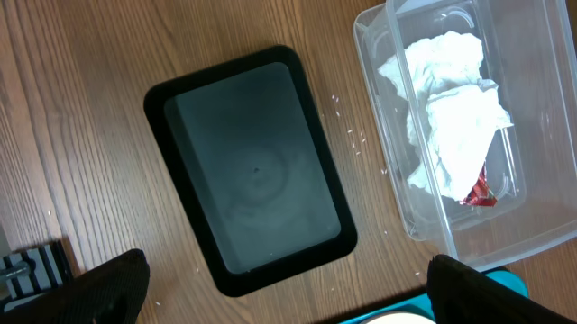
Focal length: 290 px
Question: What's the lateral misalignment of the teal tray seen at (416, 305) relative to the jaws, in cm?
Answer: About 18.7 centimeters right, I think.

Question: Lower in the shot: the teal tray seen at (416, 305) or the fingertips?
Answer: In the shot, the teal tray seen at (416, 305) appears lower than the fingertips.

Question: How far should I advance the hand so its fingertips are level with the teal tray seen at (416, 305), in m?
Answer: 0.222 meters in the pointing direction.

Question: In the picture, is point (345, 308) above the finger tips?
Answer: No.

